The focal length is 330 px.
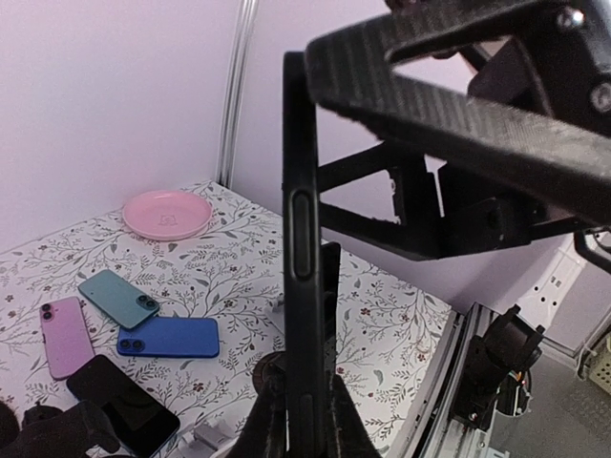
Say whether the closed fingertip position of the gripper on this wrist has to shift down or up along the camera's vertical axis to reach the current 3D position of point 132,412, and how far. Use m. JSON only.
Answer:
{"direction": "down", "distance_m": 0.166}

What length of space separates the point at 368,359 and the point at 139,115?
2.128 ft

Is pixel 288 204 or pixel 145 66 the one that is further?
pixel 145 66

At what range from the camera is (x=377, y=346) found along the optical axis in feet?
1.587

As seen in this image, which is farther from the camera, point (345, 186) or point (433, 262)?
point (345, 186)

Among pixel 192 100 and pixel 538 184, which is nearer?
pixel 538 184

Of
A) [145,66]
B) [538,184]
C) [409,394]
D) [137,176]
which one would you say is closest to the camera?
[538,184]

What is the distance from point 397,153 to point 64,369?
1.472ft

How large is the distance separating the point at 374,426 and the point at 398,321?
22.0 centimetres

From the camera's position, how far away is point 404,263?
2.276 feet

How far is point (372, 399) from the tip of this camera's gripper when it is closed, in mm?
370

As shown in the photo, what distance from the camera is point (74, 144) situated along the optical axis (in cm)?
51.9

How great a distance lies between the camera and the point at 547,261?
1.682 ft

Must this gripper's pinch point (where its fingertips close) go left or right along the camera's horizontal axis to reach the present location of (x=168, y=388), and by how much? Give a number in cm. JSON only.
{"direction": "left", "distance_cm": 16.8}

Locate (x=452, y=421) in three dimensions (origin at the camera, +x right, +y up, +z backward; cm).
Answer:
(21.2, -27.9, -37.1)

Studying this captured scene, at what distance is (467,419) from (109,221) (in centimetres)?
75.6

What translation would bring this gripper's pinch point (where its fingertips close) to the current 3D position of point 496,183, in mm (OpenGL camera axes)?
(80, 69, -24)

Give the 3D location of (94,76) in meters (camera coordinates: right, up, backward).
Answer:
(-0.396, 0.283, -0.492)

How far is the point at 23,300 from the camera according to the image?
1.264ft

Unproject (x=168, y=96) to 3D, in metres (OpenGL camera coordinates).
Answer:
(-0.302, 0.289, -0.657)

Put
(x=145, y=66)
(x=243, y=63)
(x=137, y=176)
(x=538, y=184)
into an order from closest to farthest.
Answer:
(x=538, y=184) < (x=145, y=66) < (x=137, y=176) < (x=243, y=63)

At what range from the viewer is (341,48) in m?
0.052

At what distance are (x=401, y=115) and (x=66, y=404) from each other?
450 millimetres

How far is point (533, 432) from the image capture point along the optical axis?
0.347 metres

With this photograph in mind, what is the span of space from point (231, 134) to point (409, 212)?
0.772m

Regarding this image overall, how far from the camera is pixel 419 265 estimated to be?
682 mm

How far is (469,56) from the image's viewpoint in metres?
0.121
